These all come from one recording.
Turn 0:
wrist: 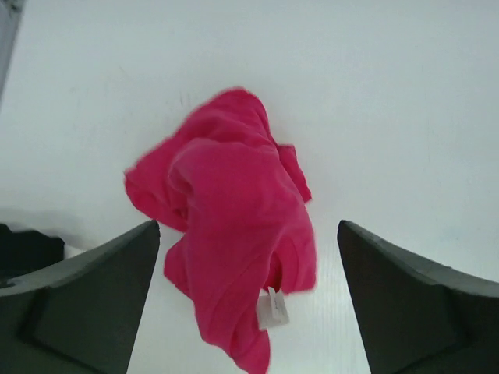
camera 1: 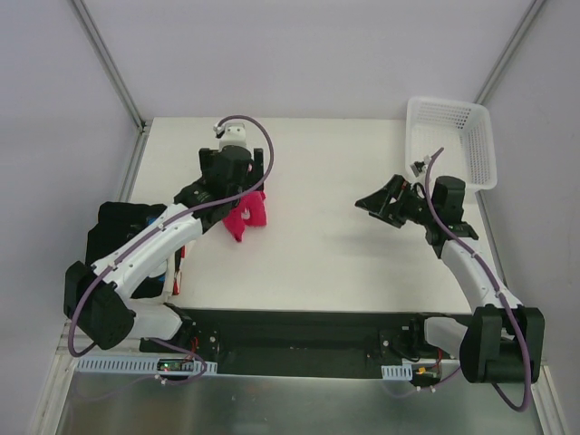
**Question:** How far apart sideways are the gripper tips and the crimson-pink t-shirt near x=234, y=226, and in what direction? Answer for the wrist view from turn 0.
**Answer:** left: 0.5 inches

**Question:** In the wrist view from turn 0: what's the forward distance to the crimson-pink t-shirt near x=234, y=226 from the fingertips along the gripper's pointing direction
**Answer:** around 1.8 inches

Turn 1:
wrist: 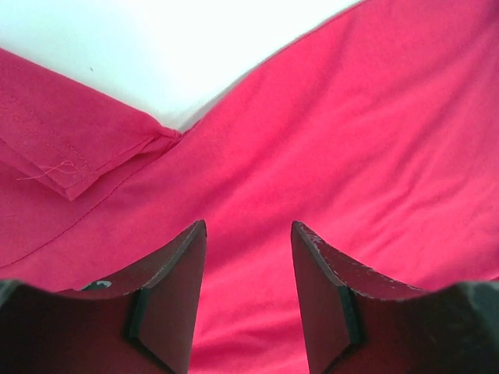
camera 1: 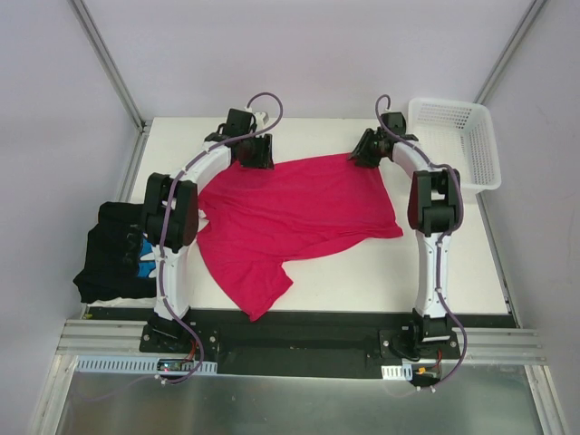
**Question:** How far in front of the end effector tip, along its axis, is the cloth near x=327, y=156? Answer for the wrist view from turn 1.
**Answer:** around 3.4 inches

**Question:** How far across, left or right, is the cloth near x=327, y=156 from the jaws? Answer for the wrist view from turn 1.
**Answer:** right: 2.4 inches

